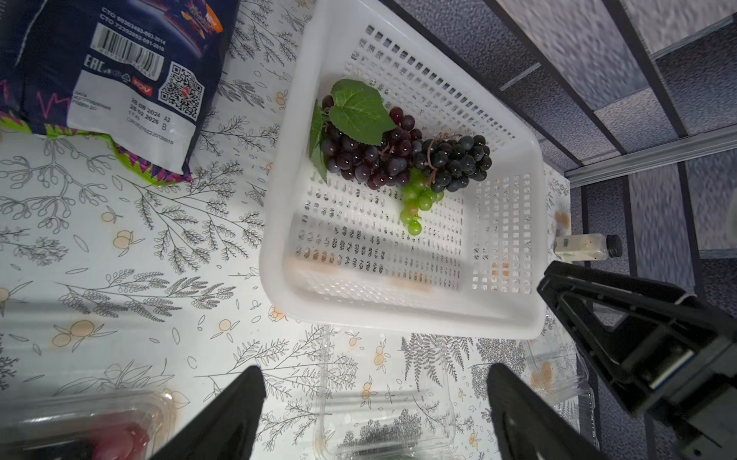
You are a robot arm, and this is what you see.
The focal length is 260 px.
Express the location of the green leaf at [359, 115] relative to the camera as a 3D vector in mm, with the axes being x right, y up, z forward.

[-13, 107, 263]

